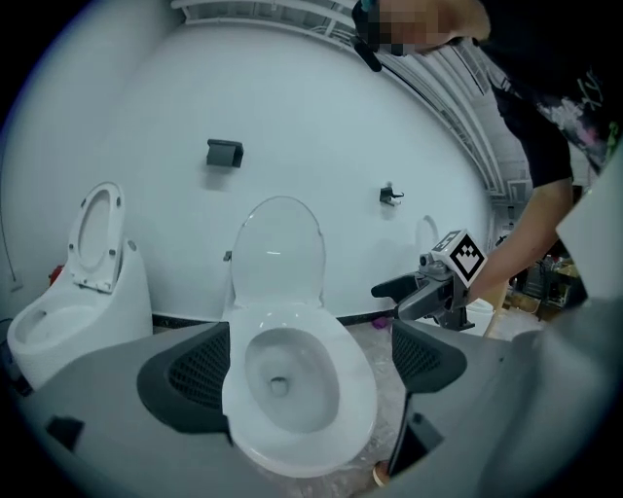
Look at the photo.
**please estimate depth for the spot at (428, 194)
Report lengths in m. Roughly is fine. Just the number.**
1.26

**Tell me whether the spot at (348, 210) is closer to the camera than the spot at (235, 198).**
no

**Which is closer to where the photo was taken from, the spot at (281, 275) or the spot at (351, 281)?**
spot at (281, 275)

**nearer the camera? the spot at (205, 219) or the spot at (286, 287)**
spot at (286, 287)

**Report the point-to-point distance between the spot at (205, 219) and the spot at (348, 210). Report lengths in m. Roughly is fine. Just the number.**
0.86

